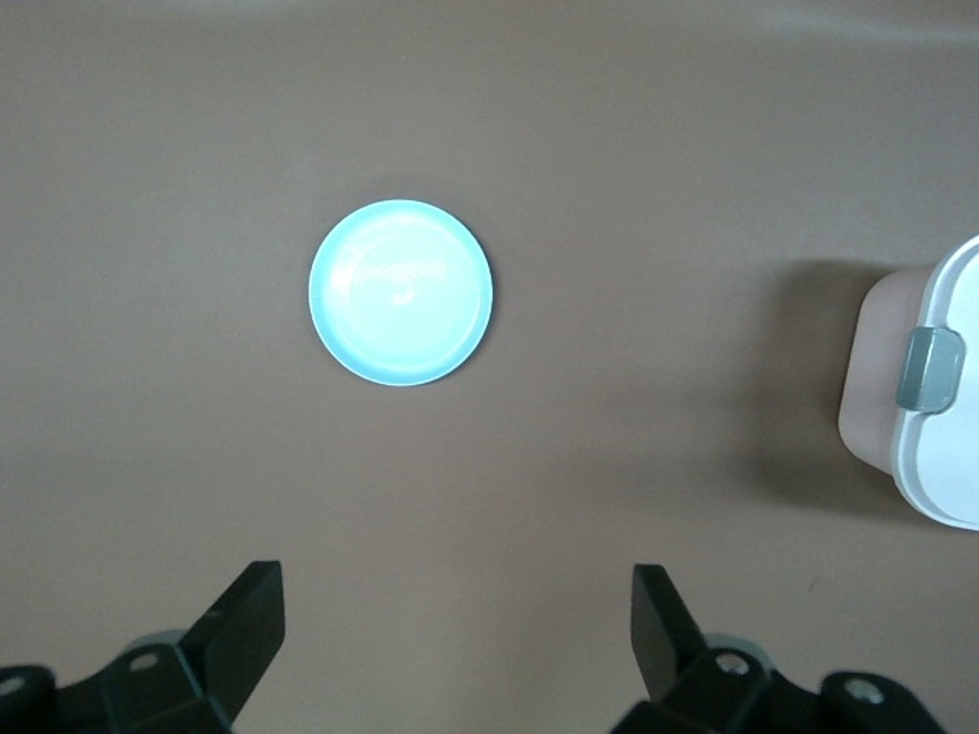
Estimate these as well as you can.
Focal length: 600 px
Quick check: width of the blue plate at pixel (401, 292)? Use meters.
My estimate is 0.188 m.
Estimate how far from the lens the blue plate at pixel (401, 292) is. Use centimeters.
I'd say 60.7 cm.
